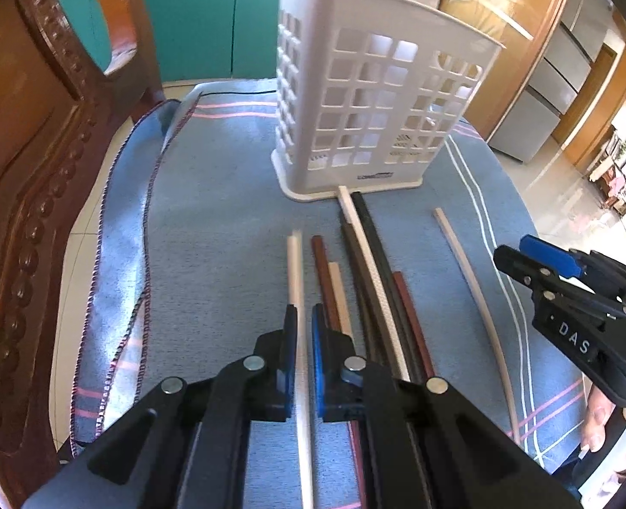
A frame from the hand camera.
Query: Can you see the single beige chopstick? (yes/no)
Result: Yes.
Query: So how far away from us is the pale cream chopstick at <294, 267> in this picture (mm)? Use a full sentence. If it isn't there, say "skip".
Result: From where the picture was taken, the pale cream chopstick at <294, 267> is about 162 millimeters away.
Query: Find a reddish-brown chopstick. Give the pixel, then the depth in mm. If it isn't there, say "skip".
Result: <324, 271>, 164 millimeters
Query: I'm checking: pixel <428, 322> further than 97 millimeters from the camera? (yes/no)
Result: Yes.
